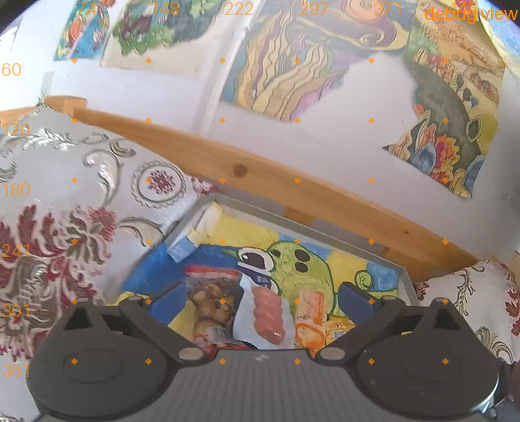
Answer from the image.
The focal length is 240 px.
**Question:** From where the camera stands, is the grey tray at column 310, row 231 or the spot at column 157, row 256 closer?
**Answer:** spot at column 157, row 256

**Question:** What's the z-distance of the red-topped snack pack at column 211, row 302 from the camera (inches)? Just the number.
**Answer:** 8.1

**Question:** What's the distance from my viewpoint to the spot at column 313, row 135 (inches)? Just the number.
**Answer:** 15.1

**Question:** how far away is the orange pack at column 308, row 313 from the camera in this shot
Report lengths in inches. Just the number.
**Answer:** 9.4

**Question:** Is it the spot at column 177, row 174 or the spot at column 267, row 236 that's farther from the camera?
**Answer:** spot at column 267, row 236

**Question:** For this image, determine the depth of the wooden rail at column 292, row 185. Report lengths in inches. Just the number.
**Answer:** 13.9

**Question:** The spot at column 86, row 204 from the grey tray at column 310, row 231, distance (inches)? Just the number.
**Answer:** 12.3

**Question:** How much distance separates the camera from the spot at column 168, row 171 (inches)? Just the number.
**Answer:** 11.8

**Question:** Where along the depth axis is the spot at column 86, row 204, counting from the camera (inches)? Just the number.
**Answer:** 8.2

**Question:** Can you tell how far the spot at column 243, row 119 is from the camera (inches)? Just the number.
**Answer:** 15.2

